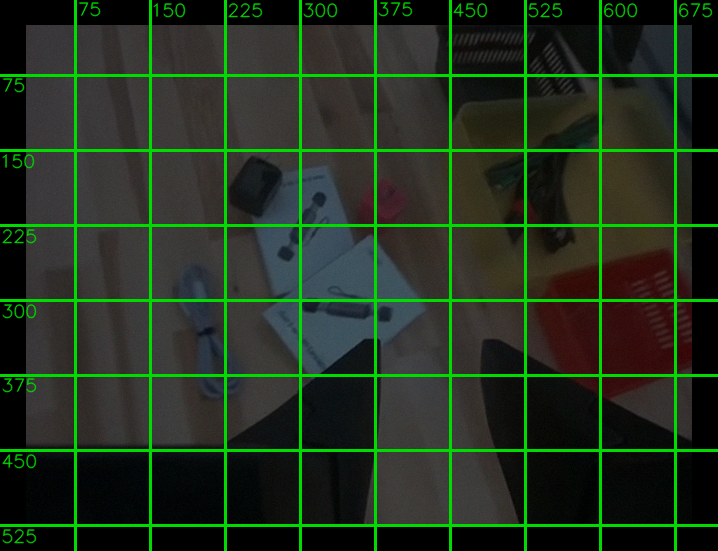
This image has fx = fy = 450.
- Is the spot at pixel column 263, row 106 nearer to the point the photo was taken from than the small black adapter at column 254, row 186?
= No.
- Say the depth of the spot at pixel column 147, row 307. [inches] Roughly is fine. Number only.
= 15
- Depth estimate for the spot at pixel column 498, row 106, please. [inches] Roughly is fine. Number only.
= 18
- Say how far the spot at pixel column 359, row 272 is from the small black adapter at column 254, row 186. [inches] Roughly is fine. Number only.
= 4
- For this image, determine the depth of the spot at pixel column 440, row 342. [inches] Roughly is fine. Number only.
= 16
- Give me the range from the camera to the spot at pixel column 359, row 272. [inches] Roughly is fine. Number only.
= 15
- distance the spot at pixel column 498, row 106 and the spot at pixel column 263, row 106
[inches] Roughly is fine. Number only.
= 9
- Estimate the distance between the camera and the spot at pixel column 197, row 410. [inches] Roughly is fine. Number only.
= 14
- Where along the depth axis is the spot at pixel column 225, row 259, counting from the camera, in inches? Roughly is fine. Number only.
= 16
